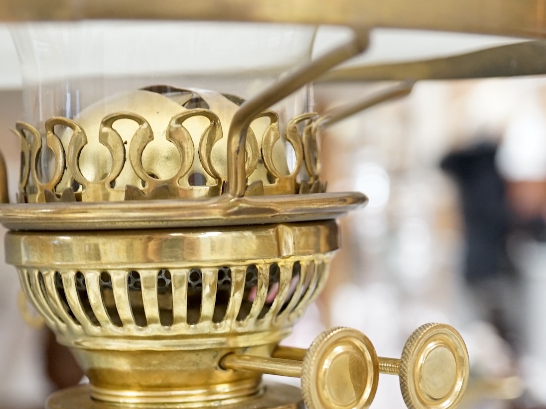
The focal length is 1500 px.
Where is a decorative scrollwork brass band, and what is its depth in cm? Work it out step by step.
Position in the image: (161, 152)
Opposite edges: (23, 157), (317, 146)
Size in the image = √((317 - 23)² + (157 - 146)²) = 294 px
Real size ≈ 5.6 cm
Depth = focal length · real size / size in the image = 1500 · 5.6 / 294 = 28.6 cm
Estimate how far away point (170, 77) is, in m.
0.302
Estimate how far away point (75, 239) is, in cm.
28.4
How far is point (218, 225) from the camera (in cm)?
28.1
